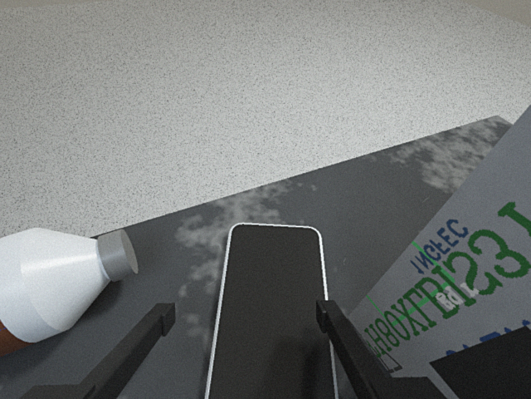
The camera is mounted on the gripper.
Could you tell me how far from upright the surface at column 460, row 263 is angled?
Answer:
0°.
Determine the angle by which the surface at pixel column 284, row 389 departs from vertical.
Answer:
90°.
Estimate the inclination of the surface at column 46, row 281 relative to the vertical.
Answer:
42°.
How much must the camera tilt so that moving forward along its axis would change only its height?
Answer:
40°.
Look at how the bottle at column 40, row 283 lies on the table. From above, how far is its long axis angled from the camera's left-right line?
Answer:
26°.
